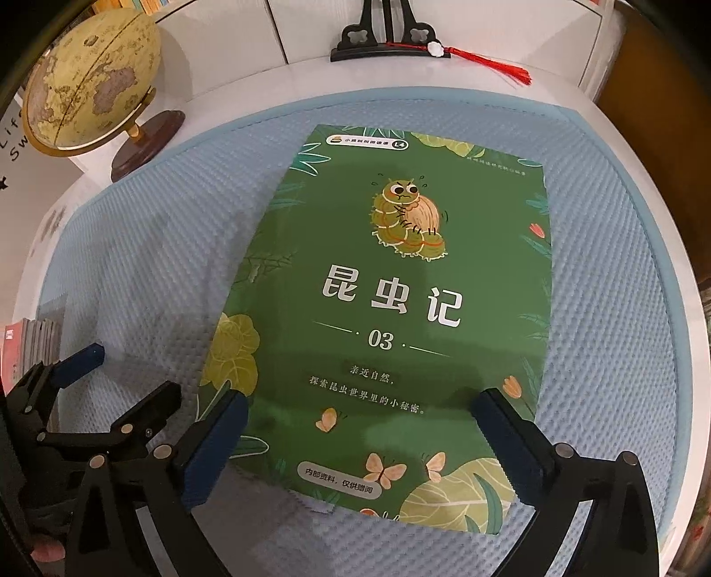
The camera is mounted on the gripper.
**Say the depth of point column 573, row 310. Use mm. A rough figure will do.**
About 117mm from the camera.

**Say the depth of point column 484, row 98. Use mm. A rough figure will do.**
About 176mm from the camera.

**Say the depth of point column 163, row 339. Use mm. A rough figure will do.**
About 138mm from the camera.

**Say the depth of point column 419, row 463. Use mm. A rough figure will do.**
About 101mm from the camera.

